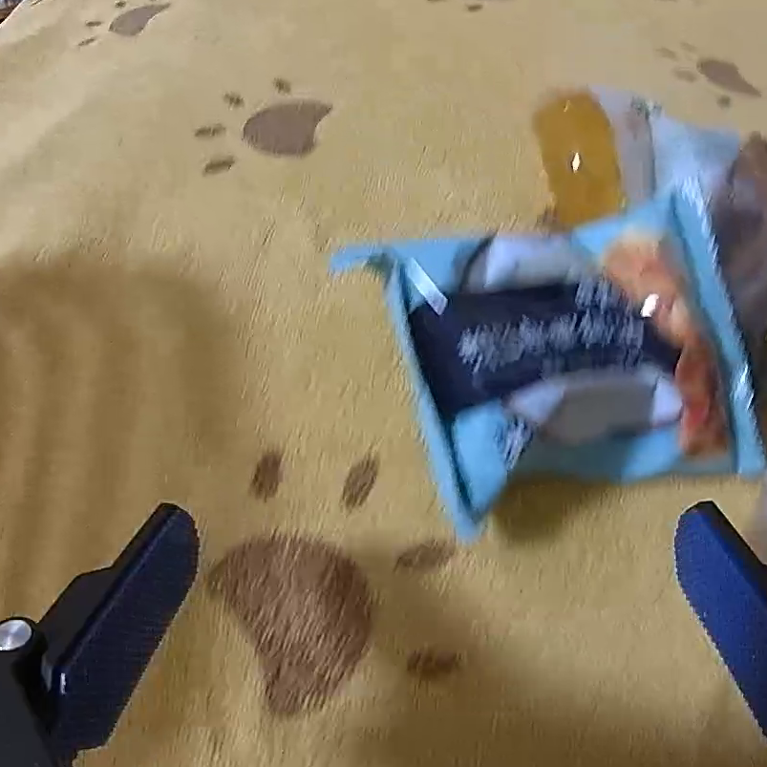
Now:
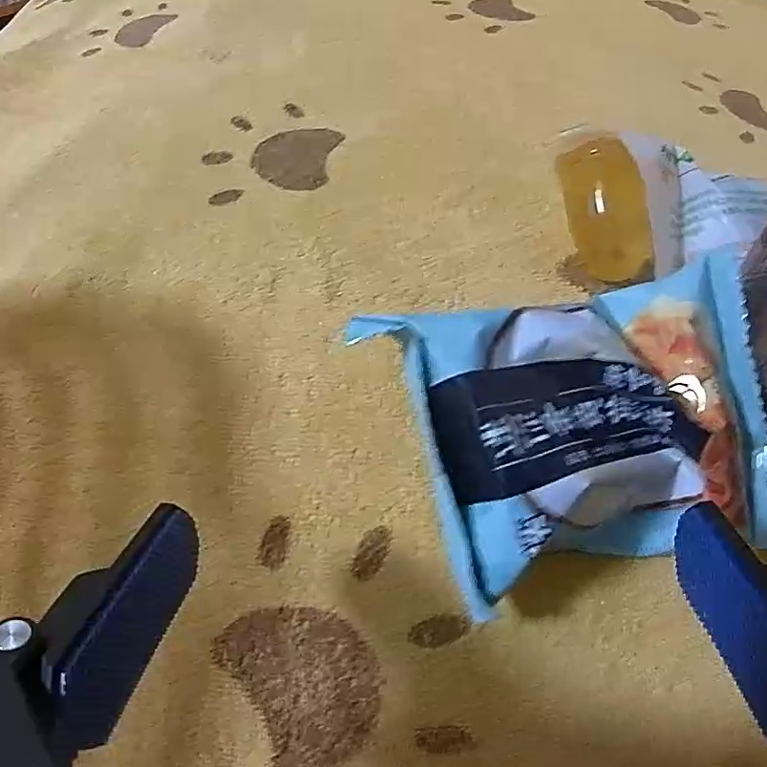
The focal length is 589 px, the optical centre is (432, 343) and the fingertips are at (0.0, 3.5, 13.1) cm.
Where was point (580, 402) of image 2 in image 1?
[555, 316]
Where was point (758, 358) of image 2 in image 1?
[730, 287]
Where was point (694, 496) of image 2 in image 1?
[674, 418]
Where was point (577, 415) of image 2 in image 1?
[552, 329]
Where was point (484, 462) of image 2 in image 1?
[464, 379]
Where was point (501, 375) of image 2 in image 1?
[478, 297]
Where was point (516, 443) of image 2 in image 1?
[493, 357]
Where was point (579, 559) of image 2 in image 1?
[564, 487]
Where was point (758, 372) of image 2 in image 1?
[731, 300]
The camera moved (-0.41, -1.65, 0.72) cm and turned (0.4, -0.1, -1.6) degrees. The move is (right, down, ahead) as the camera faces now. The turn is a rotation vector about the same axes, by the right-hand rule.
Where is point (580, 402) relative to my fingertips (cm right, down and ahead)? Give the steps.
Same point in image 1: (555, 316)
Lens distortion: small
Corrected for the turn = (555, 316) rotated by (-0.4, 0.1, 1.6) degrees = (557, 324)
Disparity in y = 324 - 402 = -78 px
Pixels from centre = 324 - 343 = -19 px
Depth = (focal length · move down - pixels from centre · move ahead) / disparity = (589 · (-1.65) - (-19) · 0.72) / (-78) = (-971.85 - (-13.68)) / (-78) = -958.17 / (-78) = 12.3 cm
Right of the camera = (x - centre x) · depth / focal length = (580 - 432) · 12.3 / 589 = 3.1 cm
Down from the camera = (y - centre y) · depth / focal length = (402 - 343) · 12.3 / 589 = 1.2 cm
From the fingertips = (right, down, depth) - fingertips = (3.1, 1.2, 12.3) - (0.0, 3.5, 13.1) = (3.1, -2.3, -0.8) cm
Would closing now pinch that exact spot? no
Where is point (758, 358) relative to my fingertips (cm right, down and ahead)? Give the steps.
Same point in image 1: (730, 287)
Lens distortion: too large to triangulate
Depth ≈ 14.4 cm
Right of the camera ≈ 9.0 cm
Down from the camera ≈ 0.4 cm
From the fingertips = (right, down, depth) - fingertips = (9.0, 0.4, 14.4) - (0.0, 3.5, 13.1) = (9.0, -3.1, 1.3) cm
Would closing now pinch that exact spot? no
